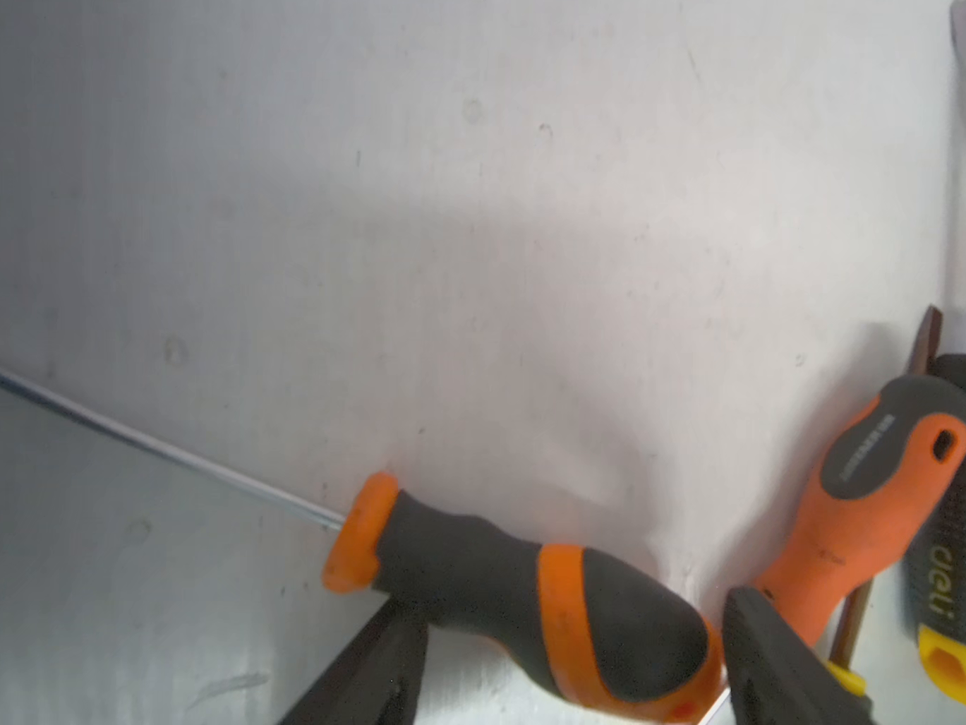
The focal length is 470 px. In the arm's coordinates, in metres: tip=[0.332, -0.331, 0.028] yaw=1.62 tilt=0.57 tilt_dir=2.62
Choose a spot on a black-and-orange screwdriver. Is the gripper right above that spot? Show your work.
Black-and-orange screwdriver: at (477, 560)
Where the gripper would land: (546, 595)
Error right in the image ≈ -0.014 m
Error up in the image ≈ 0.012 m
Image right, in the arm's axes = (cos(yaw), sin(yaw)) = (cos(1.62), sin(1.62)) = (-0.049, 0.999)
Image up, in the arm's axes = (-sin(yaw), cos(yaw)) = (-0.999, -0.049)
Move = error right · image right + error up · image up = -0.014 · (-0.049, 0.999) + 0.012 · (-0.999, -0.049) = (-0.011, -0.015) m
Target = tip + move = (0.332, -0.331) + (-0.011, -0.015) = (0.321, -0.346) m
Length of the move = √((-0.011)² + (-0.015)²) = 0.019 m
Lined up (within 0.02 m)? 0.019 < 0.02, so yes
